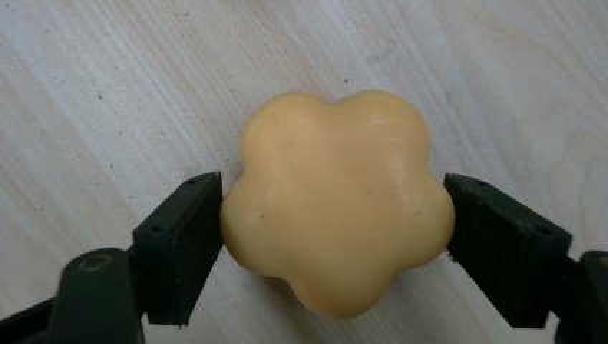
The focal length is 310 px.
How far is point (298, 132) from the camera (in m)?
0.071
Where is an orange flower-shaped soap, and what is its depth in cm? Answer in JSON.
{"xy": [339, 209], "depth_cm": 6.9}
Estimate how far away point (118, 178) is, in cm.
11.1
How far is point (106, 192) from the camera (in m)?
0.111
